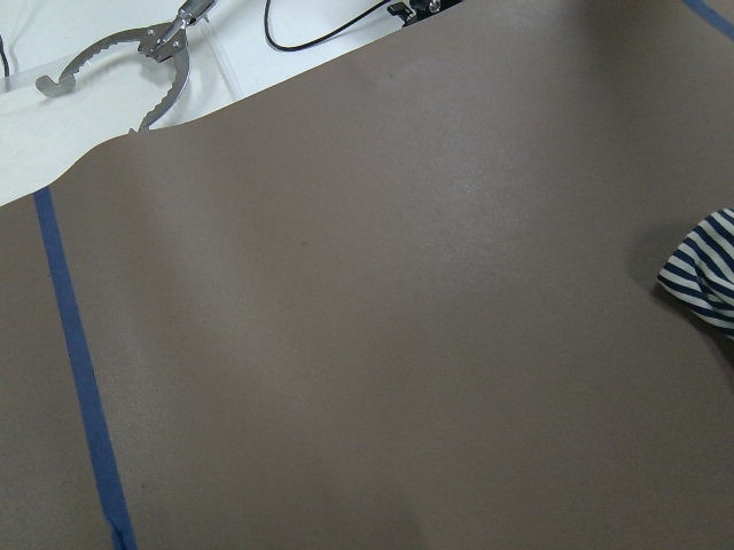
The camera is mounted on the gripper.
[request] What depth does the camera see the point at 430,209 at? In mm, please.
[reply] 275
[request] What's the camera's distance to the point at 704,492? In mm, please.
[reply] 199
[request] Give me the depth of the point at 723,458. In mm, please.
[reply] 204
